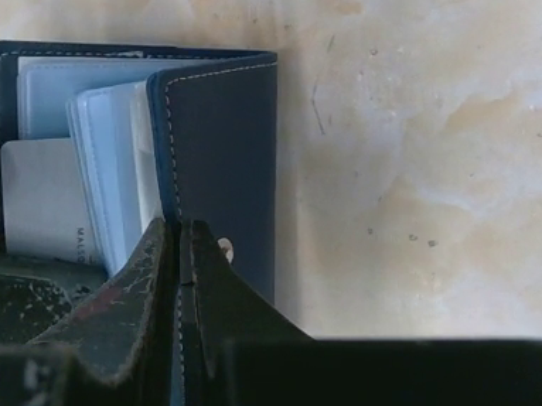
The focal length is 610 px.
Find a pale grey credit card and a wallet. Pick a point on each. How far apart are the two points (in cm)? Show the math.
Pale grey credit card: pixel (47, 218), depth ≈ 17.1 cm
Wallet: pixel (64, 85), depth ≈ 16.2 cm
Gap in the image plane ≈ 3.7 cm
Depth gap = 17.1 - 16.2 = 0.9 cm
Distance = √(gap in the image plane² + depth gap²) = √(3.7² + 0.9²) = 3.8 cm
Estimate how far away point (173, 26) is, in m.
0.211
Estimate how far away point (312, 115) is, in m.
0.193
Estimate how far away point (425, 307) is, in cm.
18.5
